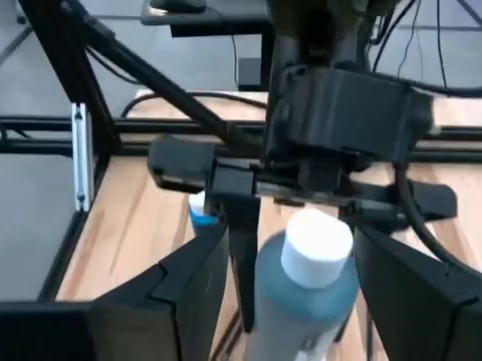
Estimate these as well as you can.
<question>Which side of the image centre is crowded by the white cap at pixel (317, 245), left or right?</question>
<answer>Right.</answer>
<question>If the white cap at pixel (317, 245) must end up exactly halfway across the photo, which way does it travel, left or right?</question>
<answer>Left.</answer>
